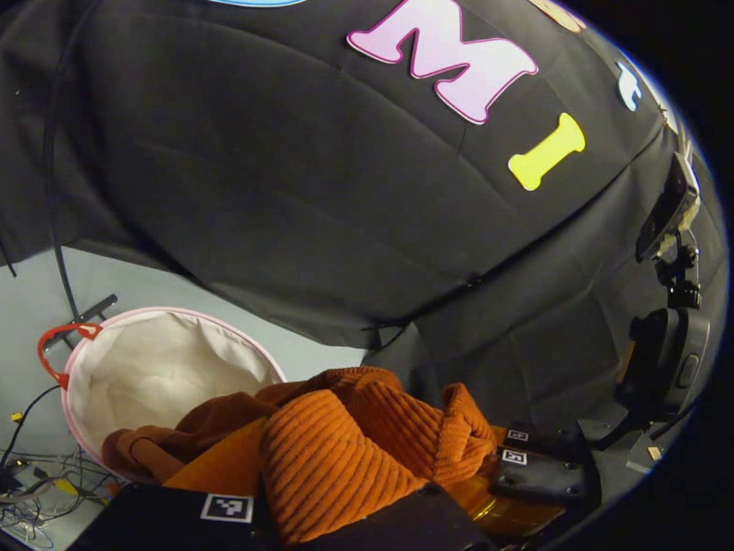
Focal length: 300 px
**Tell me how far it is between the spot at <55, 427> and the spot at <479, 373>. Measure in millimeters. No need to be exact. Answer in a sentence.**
The spot at <479, 373> lies at a distance from the spot at <55, 427> of about 1260 mm.

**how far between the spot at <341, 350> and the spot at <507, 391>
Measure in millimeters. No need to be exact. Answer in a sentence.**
From the spot at <341, 350> to the spot at <507, 391> it is 670 mm.

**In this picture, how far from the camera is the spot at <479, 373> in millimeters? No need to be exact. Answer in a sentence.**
Measured from the camera, the spot at <479, 373> is 860 mm away.

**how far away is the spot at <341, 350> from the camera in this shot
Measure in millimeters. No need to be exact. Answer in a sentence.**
The distance between the camera and the spot at <341, 350> comes out to 1150 mm.

